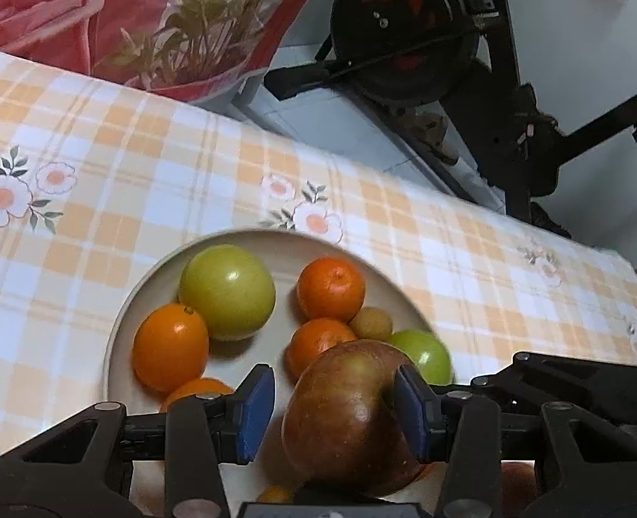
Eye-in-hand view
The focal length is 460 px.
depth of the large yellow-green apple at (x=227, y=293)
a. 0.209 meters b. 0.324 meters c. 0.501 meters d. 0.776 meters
a

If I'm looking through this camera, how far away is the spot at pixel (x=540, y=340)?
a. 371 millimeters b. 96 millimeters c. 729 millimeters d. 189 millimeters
a

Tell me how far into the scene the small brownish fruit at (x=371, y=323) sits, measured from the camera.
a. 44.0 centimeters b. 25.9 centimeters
b

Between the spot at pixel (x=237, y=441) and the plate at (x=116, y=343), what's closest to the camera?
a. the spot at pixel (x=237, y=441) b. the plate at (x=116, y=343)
a

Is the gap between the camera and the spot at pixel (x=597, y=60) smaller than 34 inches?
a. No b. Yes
a

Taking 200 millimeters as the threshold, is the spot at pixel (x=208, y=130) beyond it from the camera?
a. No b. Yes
b

